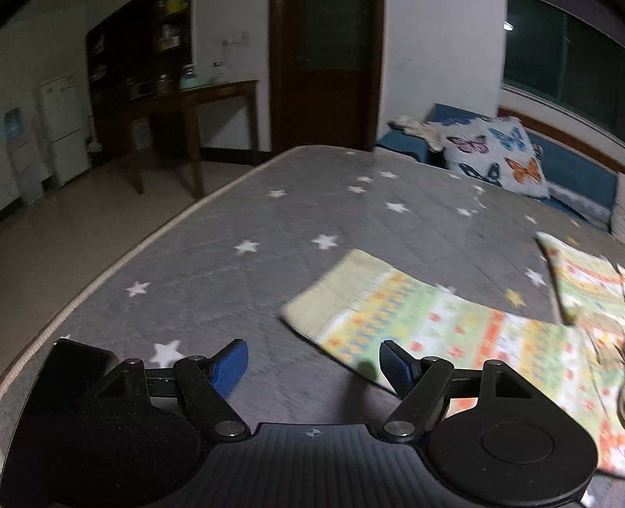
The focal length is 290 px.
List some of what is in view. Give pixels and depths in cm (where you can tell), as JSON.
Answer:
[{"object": "dark door", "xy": [325, 70], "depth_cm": 174.1}, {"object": "white fridge", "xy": [62, 129]}, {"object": "wooden table", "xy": [203, 101], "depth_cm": 153.5}]

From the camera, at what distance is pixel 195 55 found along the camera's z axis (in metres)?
1.854

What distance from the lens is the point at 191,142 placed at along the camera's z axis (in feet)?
5.087

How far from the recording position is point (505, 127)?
118.6cm

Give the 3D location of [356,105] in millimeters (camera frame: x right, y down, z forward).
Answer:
(290, -1200, 1803)

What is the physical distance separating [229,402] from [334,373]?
6.7 cm

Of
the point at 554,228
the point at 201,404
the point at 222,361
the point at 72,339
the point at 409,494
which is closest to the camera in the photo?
the point at 409,494

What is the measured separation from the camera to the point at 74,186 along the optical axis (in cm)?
241.4

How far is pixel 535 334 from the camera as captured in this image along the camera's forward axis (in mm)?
186

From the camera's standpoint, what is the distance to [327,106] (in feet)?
6.201

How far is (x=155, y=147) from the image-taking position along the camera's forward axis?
311.4 cm

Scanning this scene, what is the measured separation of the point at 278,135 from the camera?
2.122 m

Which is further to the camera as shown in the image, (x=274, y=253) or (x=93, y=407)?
(x=274, y=253)

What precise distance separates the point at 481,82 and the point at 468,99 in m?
0.158

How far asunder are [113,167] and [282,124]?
2.320m

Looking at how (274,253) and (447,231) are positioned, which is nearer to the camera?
(274,253)

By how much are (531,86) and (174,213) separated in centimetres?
297.6

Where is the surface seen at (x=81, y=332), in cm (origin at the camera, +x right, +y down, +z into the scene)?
(-20.1, 4.9, 18.6)
